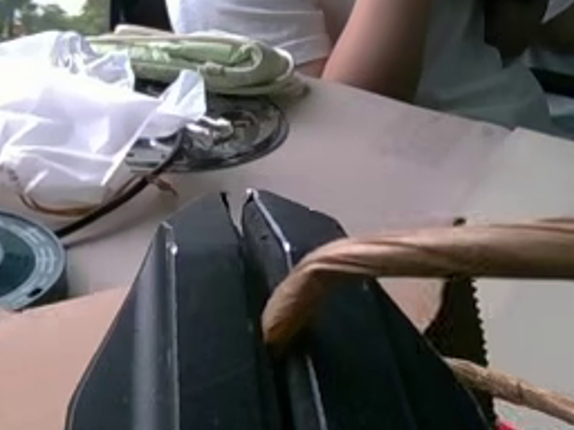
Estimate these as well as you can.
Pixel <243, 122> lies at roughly 25.0 inches from the camera.
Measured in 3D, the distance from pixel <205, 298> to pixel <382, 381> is 0.6 inches.
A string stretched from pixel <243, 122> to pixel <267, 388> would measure 22.7 inches.
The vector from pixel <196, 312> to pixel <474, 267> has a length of 0.8 inches.
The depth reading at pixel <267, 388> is 2.5 inches.
